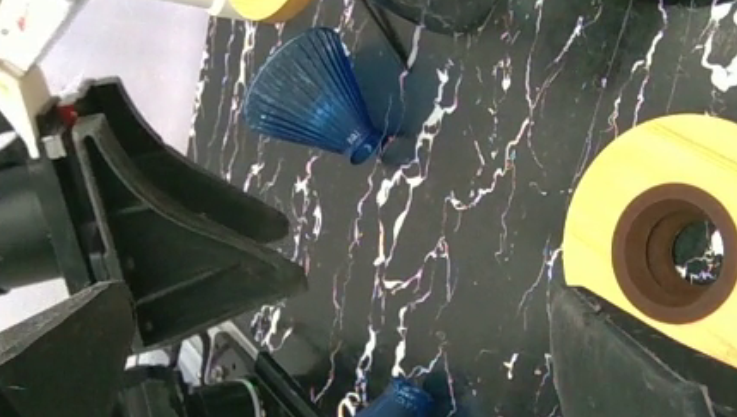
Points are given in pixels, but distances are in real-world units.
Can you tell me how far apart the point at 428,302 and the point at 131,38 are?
48.1cm

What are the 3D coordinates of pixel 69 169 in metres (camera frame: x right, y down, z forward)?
(-0.115, -0.015, 0.287)

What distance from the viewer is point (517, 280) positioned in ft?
1.40

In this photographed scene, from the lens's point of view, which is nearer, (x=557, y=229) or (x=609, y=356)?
(x=609, y=356)

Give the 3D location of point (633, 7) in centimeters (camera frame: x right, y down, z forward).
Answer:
(13.2, -10.0, 37.1)

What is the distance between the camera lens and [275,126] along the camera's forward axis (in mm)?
544

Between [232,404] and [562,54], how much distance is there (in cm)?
40.0

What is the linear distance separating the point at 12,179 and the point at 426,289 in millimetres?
269

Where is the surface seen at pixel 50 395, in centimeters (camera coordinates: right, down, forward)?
(-4.8, 2.8, 11.1)

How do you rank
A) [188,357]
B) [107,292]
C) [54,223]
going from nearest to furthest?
1. [107,292]
2. [54,223]
3. [188,357]

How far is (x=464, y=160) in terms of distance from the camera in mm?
464

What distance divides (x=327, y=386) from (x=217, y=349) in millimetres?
184

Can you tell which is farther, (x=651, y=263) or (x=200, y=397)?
(x=200, y=397)

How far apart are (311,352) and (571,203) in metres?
0.28

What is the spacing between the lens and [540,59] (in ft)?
1.37

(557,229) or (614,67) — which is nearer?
(614,67)

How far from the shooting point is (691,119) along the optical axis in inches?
12.41

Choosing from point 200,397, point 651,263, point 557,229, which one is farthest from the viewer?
point 200,397

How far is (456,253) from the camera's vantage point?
18.40 inches

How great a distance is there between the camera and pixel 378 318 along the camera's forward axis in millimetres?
531

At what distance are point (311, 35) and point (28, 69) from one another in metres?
0.27

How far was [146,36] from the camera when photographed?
31.32 inches

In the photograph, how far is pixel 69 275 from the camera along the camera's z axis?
29.2 centimetres
